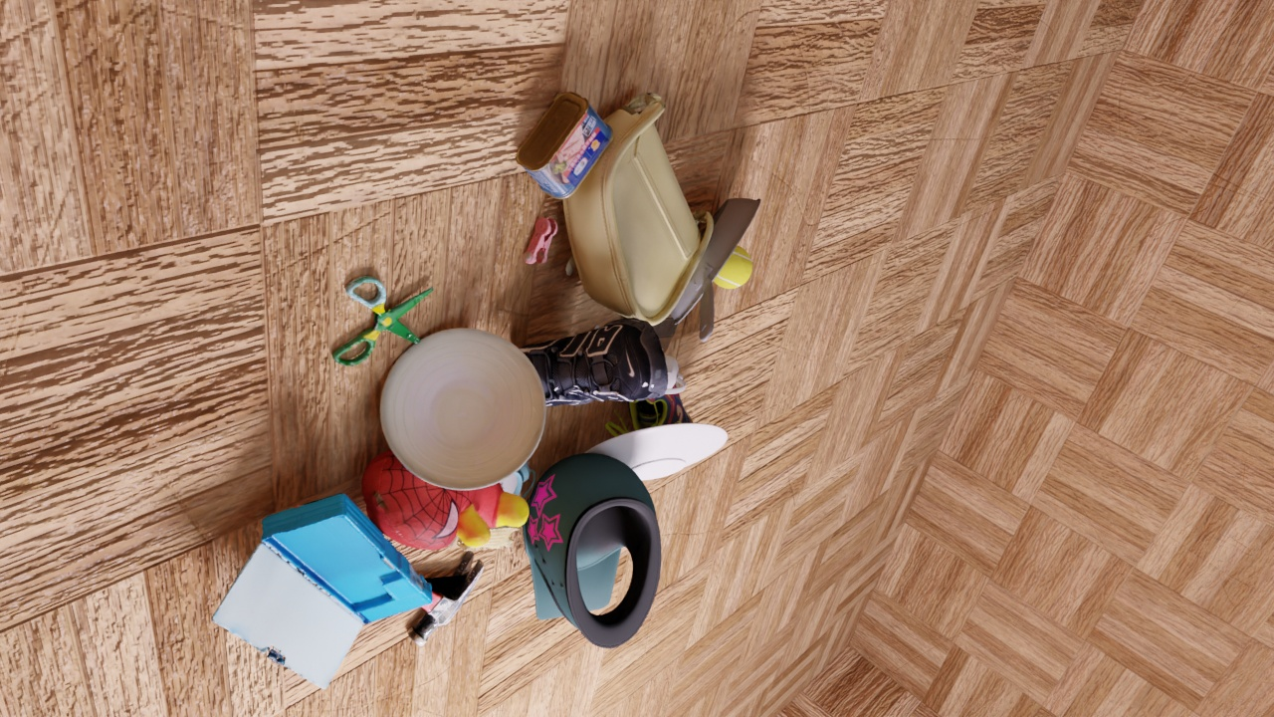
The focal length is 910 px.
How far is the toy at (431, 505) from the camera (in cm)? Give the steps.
Edge pixels: (362, 490), (528, 516)
Actual span across the line of sight ~ 19.5 cm
Span in the image = sqrt((528 - 362)**2 + (516 - 490)**2) = 168 px
Depth = focal length * actual span / span in the image = 910 * 19.5 / 168 = 105.6 cm
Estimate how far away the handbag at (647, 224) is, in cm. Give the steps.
Edge pixels: (664, 107), (578, 276)
Actual span across the line of sight ~ 22.2 cm
Span in the image = sqrt((664 - 578)**2 + (276 - 107)**2) = 190 px
Depth = focal length * actual span / span in the image = 910 * 22.2 / 190 = 106.3 cm
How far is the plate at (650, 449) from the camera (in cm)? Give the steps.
Edge pixels: (589, 452), (718, 426)
Actual span across the line of sight ~ 19.6 cm
Span in the image = sqrt((718 - 589)**2 + (452 - 426)**2) = 132 px
Depth = focal length * actual span / span in the image = 910 * 19.6 / 132 = 135.1 cm
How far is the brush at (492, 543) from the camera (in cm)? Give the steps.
Edge pixels: (459, 544), (517, 536)
Actual span across the line of sight ~ 8.0 cm
Span in the image = sqrt((517 - 459)**2 + (544 - 536)**2) = 59 px
Depth = focal length * actual span / span in the image = 910 * 8.0 / 59 = 123.4 cm
